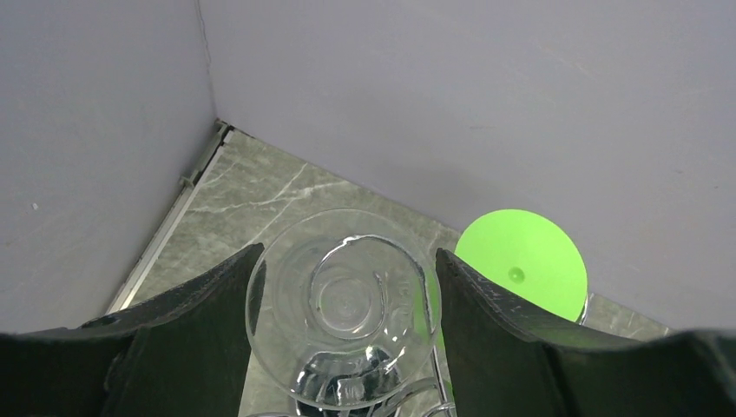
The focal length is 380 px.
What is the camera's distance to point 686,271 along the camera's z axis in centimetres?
47.7

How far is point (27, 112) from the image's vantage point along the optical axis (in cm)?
24.6

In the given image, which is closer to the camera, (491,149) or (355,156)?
(491,149)

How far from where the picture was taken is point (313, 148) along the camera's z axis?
53.7 centimetres

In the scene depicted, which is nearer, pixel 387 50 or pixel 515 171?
pixel 387 50

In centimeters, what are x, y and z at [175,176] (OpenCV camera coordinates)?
(-26.2, -4.7, 51.1)

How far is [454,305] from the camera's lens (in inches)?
4.50

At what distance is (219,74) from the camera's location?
47.4cm

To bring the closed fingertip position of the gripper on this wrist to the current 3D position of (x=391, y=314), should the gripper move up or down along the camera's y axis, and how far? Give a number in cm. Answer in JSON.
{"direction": "down", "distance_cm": 2.3}

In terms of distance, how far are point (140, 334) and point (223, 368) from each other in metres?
0.042

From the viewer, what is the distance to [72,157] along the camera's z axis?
303 mm

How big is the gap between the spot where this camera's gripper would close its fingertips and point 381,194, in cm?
43.4

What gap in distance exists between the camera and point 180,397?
78 millimetres

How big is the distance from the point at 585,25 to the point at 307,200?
390 millimetres

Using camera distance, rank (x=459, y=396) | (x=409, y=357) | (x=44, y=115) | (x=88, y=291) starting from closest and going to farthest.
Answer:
(x=459, y=396), (x=409, y=357), (x=44, y=115), (x=88, y=291)

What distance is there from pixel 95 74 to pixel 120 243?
21.8 cm

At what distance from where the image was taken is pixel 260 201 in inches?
20.88

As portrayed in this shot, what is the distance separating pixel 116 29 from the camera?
29.0 centimetres

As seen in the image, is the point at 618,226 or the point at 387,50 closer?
the point at 387,50

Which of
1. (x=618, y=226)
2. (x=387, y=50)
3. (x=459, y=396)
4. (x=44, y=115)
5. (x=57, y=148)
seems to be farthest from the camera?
(x=618, y=226)

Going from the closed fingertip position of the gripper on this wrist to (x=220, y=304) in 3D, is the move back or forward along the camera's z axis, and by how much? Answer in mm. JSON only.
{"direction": "back", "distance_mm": 51}

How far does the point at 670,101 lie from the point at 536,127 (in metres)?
0.103

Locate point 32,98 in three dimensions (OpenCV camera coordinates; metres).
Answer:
(-0.221, -0.074, 0.244)

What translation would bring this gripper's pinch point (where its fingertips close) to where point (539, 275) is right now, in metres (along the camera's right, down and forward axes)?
(0.103, 0.019, 0.060)

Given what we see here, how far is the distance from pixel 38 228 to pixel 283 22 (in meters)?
0.279

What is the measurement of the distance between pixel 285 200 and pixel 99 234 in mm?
226

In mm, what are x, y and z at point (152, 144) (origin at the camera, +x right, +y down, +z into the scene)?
(-240, -74, 416)
